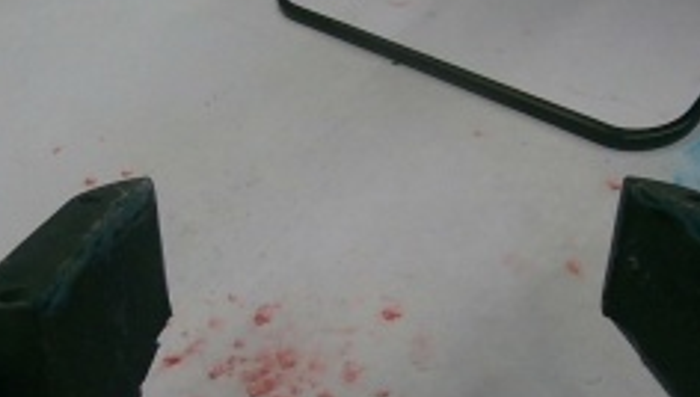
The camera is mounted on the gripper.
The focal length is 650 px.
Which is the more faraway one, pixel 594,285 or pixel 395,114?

Pixel 395,114 sits farther back.

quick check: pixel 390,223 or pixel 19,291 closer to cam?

pixel 19,291

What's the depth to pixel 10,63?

The camera is 26.0 cm from pixel 10,63.

